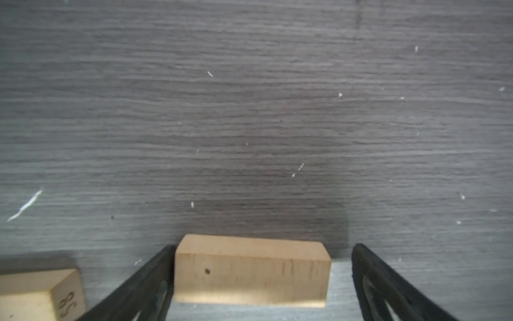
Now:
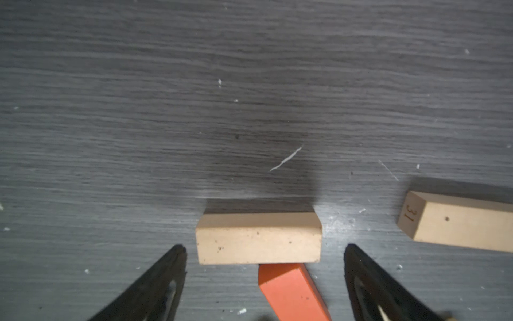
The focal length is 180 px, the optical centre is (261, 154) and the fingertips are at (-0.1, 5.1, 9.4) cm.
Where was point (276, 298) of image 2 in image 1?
out of view
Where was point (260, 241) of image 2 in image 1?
out of view
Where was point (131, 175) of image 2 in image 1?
out of view
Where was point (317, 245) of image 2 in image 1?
[50, 316]
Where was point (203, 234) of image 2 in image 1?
out of view
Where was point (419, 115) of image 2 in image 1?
[176, 145]
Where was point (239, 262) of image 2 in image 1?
out of view
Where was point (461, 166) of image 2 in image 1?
[245, 201]
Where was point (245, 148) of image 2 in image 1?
out of view
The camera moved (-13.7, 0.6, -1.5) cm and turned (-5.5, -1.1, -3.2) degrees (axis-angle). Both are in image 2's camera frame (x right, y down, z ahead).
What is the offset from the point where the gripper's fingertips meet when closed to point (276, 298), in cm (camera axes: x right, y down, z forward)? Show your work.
Match in image 1: out of view, so can't triangulate
Estimated depth ~ 11.7 cm
Right of the camera ~ 1.0 cm
Down from the camera ~ 8.8 cm
Offset = (right, down, depth) - fingertips = (1.0, 8.8, 11.7) - (-0.1, 5.1, 9.4) = (1.1, 3.7, 2.3) cm
Is that point where the fingertips would close? no
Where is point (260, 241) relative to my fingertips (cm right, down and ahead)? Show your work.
Match in image 1: out of view, so can't triangulate
Estimated depth ~ 10.8 cm
Right of the camera ~ -0.1 cm
Down from the camera ~ 4.9 cm
Offset = (right, down, depth) - fingertips = (-0.1, 4.9, 10.8) - (-0.1, 5.1, 9.4) = (0.0, -0.2, 1.4) cm
Is that point where the fingertips would close? maybe
